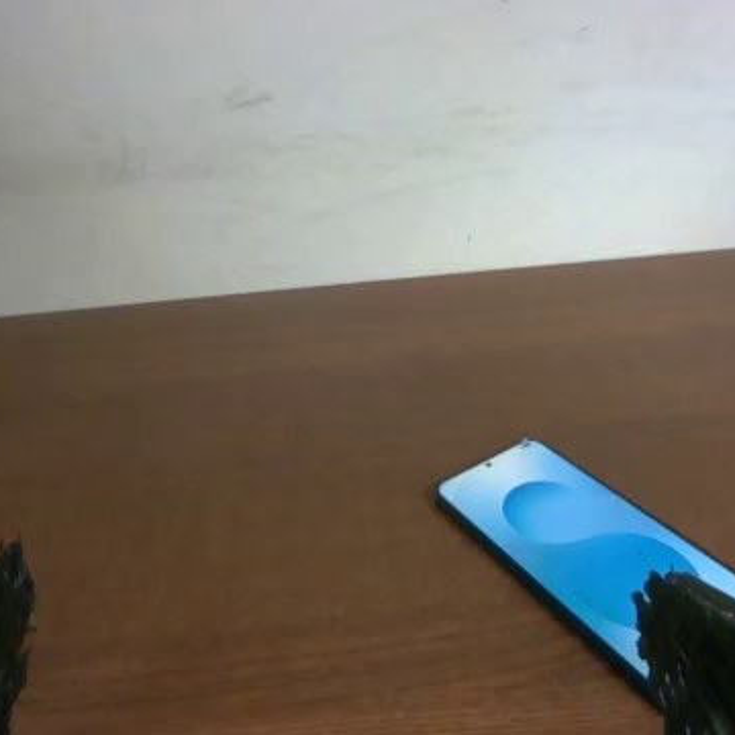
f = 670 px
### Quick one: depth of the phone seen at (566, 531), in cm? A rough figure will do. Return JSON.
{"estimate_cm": 32}

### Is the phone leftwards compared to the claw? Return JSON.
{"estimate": false}

